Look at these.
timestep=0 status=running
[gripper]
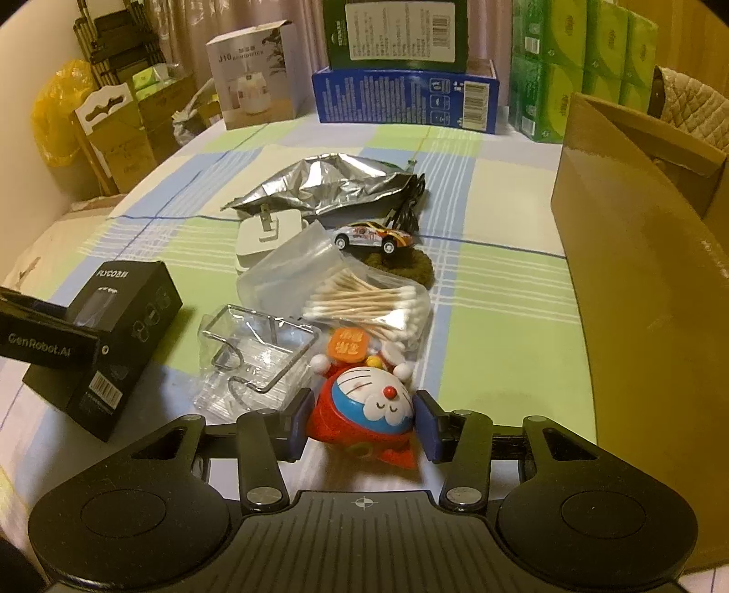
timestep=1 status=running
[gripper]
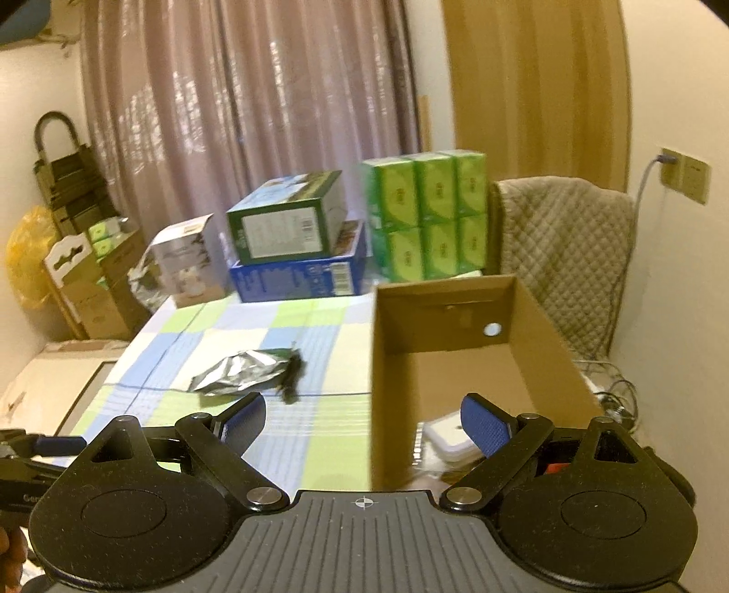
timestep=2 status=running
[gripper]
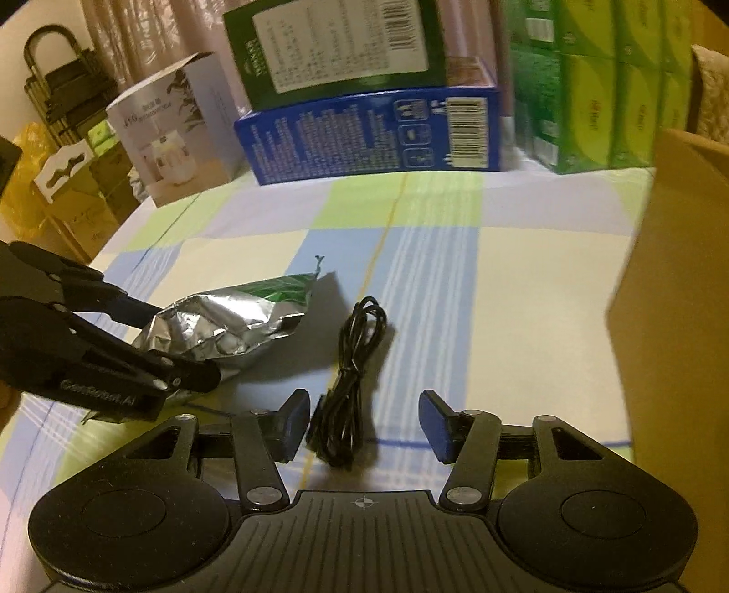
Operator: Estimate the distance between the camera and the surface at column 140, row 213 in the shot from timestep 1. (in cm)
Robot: 164.4
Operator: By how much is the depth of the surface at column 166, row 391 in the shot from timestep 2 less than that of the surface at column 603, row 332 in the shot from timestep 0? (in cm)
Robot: 3.4
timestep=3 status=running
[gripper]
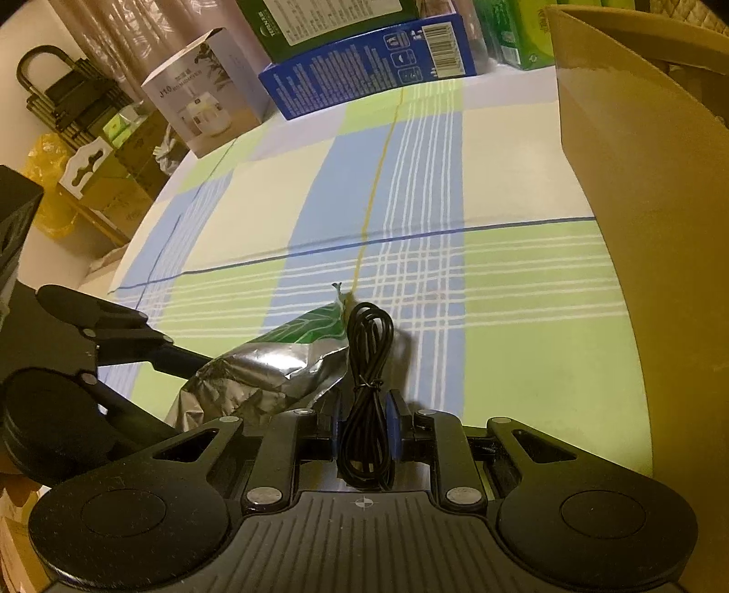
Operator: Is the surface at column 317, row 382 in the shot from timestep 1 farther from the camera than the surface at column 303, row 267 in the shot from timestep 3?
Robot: yep
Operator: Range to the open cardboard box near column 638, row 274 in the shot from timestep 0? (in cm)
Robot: 13.1
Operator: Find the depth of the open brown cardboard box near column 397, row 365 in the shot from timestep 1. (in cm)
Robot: 52.5
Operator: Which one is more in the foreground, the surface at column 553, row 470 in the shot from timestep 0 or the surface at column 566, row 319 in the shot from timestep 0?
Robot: surface at column 553, row 470 in the shot from timestep 0
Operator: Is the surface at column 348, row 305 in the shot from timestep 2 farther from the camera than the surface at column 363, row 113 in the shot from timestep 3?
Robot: nope
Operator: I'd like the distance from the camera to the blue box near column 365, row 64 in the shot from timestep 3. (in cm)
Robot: 34.4
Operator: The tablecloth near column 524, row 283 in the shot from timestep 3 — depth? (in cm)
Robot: 18.7
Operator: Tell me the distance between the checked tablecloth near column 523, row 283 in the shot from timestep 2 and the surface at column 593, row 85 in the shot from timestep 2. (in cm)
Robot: 22.9
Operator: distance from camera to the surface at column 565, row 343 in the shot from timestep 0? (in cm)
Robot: 20.5
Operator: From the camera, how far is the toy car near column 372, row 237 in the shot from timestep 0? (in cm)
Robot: 25.0
